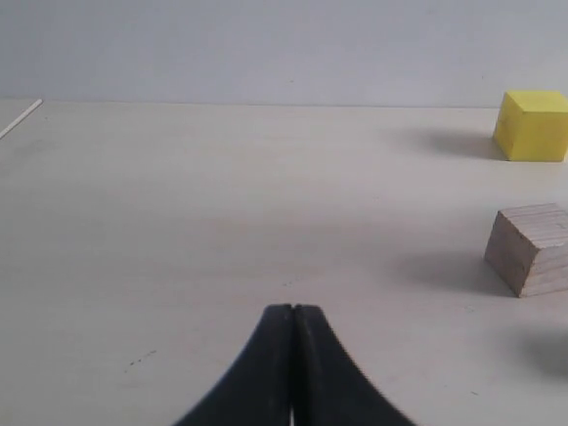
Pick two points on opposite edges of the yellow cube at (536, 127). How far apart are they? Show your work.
Actual span: about 7.8 cm
Opposite edges: (536, 160), (538, 90)
Apparent span = sqrt((538 - 536)^2 + (160 - 90)^2) = 70 px
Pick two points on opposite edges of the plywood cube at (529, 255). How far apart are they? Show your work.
Actual span: about 7.1 cm
Opposite edges: (508, 283), (564, 211)
Apparent span = sqrt((564 - 508)^2 + (283 - 211)^2) = 91 px
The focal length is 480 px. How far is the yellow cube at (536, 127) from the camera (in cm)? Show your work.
Depth = focal length * actual span / apparent span = 480 * 7.8 / 70 = 53.5 cm
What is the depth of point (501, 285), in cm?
37.9
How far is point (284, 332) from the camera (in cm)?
9.9
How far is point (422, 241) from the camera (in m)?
0.423
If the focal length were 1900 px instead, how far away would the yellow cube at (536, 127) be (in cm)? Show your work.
Depth = focal length * actual span / apparent span = 1900 * 7.8 / 70 = 211.7 cm
